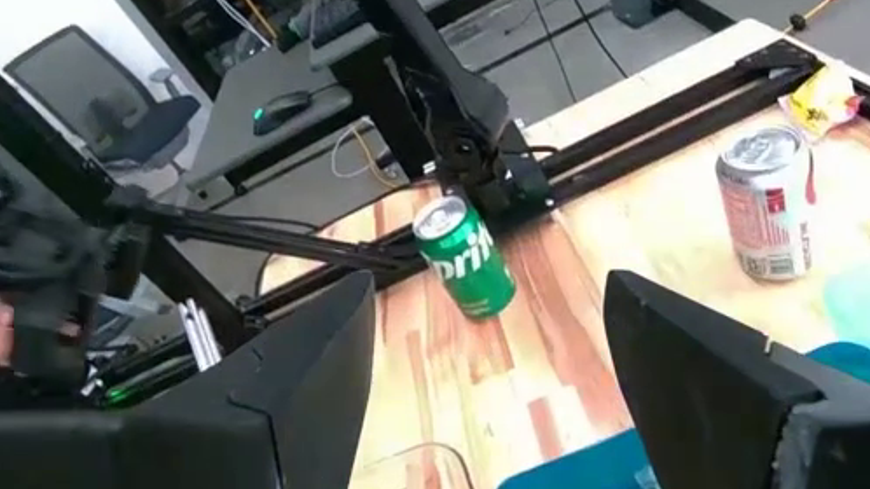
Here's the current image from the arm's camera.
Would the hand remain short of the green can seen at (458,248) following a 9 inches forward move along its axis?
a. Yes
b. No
a
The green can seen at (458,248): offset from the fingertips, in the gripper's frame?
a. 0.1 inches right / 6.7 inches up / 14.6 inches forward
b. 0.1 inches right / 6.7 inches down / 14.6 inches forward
b
